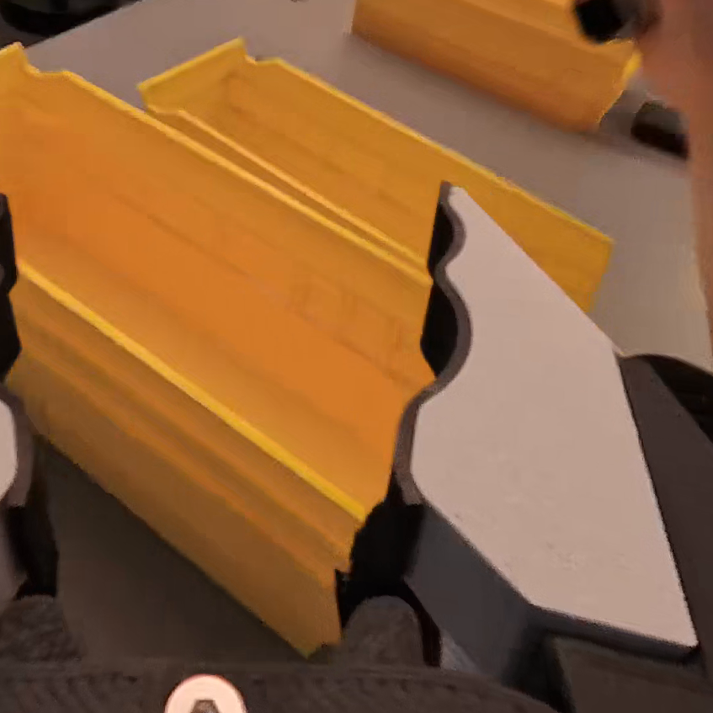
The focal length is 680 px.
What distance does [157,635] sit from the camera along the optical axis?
31.6cm

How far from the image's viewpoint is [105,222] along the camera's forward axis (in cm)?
34.1

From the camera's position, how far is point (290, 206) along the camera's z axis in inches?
11.09

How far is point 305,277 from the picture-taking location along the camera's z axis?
0.301 m

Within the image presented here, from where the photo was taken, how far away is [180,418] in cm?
23.1

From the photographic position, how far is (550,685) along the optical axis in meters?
0.067

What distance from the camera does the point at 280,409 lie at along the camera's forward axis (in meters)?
0.348

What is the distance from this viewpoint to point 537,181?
626 mm

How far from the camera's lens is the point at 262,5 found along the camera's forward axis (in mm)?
708

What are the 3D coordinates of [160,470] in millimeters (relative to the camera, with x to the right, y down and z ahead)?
(-82, 45, 274)
